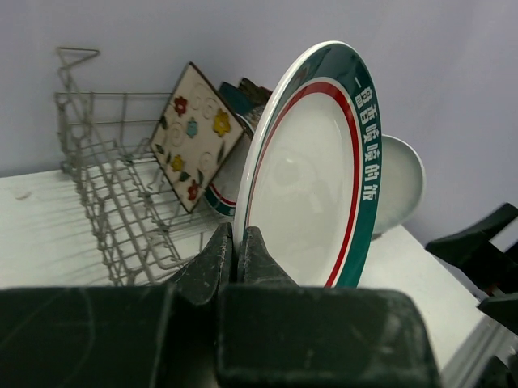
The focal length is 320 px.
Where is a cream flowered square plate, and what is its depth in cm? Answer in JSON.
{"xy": [198, 129], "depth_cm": 59.0}
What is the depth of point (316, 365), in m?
0.029
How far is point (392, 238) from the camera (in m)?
0.846
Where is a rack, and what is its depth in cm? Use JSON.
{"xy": [146, 234], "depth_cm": 56.1}
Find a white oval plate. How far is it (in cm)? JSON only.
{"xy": [403, 179], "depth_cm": 54.7}
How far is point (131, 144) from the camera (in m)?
0.699
